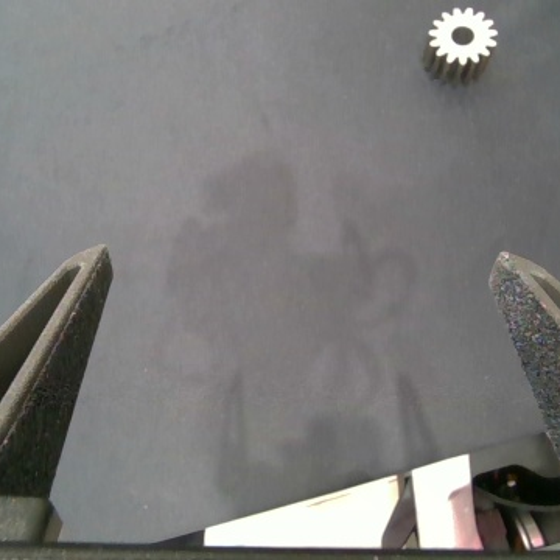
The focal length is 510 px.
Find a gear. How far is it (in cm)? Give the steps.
Location: (462, 33)
Edges: (431, 37), (490, 53)
Apparent size = √((490 - 431)² + (53 - 37)²) = 61 px
Physical size ≈ 3.8 cm
Distance = focal length × physical size / apparent size = 510 × 3.8 / 61 = 31.8 cm
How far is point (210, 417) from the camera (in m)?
0.319
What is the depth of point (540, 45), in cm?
34.6
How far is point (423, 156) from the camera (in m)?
0.339
